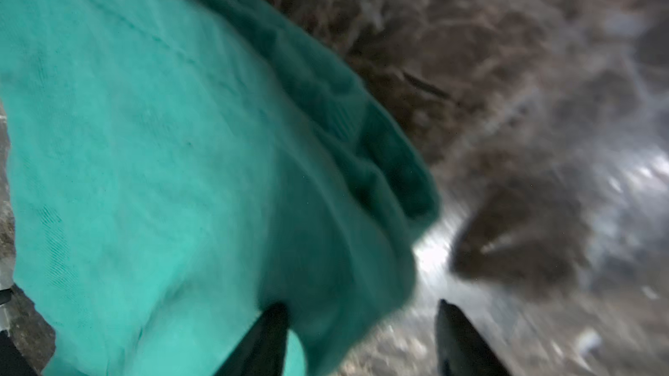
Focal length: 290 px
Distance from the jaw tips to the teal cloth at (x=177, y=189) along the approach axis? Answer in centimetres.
It's 3 cm.
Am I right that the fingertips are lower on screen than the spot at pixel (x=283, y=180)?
Yes.
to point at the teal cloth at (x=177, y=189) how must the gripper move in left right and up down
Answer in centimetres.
I'd say 7 cm to the left and 2 cm up.
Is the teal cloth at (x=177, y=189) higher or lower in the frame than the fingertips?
In the frame, the teal cloth at (x=177, y=189) appears higher than the fingertips.
